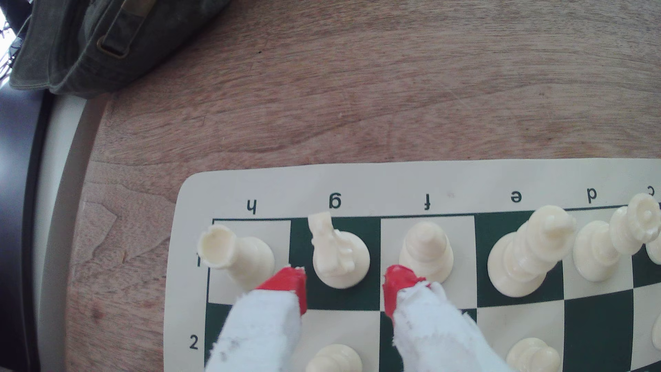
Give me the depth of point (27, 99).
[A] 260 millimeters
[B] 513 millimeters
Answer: [A] 260 millimeters
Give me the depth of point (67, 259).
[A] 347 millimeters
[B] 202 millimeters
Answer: [B] 202 millimeters
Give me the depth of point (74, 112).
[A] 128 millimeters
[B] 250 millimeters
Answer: [B] 250 millimeters
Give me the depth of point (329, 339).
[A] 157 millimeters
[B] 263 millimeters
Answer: [A] 157 millimeters
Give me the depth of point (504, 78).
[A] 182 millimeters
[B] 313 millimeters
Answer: [A] 182 millimeters
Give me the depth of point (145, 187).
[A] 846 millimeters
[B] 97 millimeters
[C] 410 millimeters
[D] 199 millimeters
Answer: [D] 199 millimeters
